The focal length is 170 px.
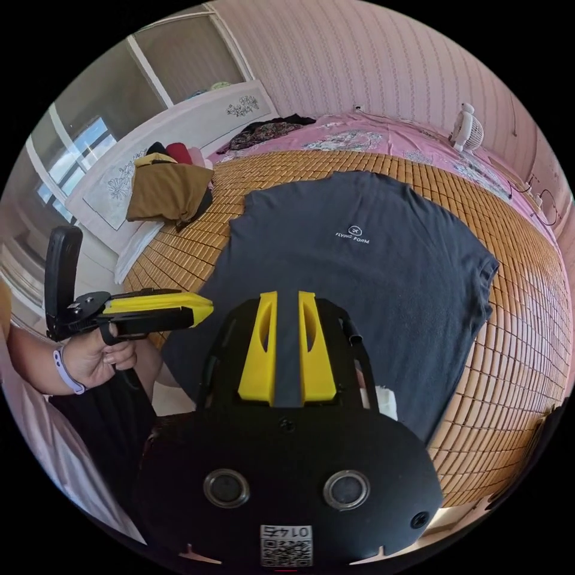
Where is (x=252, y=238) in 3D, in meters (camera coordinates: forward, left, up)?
(0.351, 0.079, 0.119)

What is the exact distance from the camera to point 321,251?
11.55 inches

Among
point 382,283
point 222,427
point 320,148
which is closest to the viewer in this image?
point 222,427

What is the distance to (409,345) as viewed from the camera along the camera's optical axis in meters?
0.186

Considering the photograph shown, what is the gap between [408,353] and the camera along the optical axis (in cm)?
18.2

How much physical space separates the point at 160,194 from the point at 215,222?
0.279 m

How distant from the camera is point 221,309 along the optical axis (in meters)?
0.296

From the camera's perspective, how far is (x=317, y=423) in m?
0.044

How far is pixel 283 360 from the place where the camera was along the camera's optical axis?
22.8 cm

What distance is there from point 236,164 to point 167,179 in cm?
39.3

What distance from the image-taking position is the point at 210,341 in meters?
0.272

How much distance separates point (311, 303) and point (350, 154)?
65.5cm

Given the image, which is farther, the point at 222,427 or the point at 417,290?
the point at 417,290

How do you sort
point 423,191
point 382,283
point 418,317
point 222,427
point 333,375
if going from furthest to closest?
point 423,191
point 382,283
point 418,317
point 333,375
point 222,427

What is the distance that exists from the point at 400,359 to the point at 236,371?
21.5cm

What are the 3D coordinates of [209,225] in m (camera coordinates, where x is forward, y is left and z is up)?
(0.445, 0.236, 0.202)

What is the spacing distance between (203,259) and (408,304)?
0.432 meters

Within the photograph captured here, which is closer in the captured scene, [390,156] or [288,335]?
[288,335]

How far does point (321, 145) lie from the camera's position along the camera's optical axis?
21.72 inches

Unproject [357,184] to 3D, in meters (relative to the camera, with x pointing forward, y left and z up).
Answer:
(0.356, -0.178, 0.278)

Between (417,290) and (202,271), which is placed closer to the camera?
(417,290)

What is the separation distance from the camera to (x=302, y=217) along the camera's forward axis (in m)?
0.349

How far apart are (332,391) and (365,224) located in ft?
1.077
